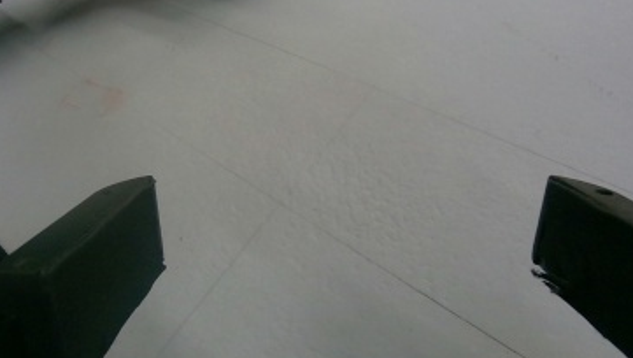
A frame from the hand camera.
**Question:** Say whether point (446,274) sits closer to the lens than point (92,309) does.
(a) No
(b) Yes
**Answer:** a

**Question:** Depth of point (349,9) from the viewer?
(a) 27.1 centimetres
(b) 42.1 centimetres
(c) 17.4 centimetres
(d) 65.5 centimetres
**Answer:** a

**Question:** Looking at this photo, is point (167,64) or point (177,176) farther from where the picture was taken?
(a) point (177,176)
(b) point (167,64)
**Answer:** b

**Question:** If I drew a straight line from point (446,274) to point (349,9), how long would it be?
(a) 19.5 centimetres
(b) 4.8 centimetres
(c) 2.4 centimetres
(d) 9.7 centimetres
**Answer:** a

